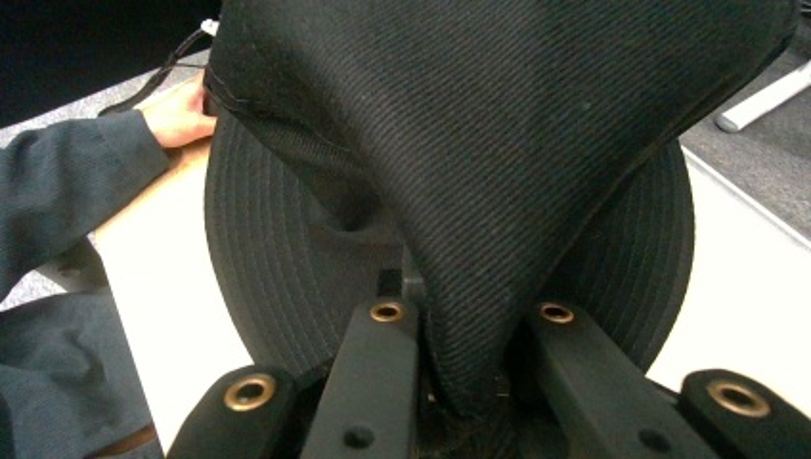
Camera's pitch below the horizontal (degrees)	60
